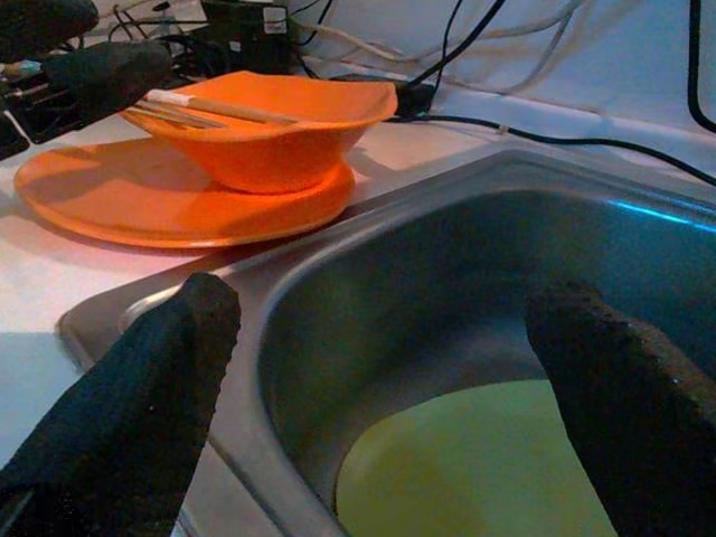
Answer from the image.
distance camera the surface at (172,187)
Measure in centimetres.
Looks like 32.8 centimetres.
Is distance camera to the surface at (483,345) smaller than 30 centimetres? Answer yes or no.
No
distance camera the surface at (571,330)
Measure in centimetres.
Maybe 8.4 centimetres.
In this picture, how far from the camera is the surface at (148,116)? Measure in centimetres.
It's roughly 30.0 centimetres from the lens.
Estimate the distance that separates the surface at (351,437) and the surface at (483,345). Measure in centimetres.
Around 15.7 centimetres, point to point.
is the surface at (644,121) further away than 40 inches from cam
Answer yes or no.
No
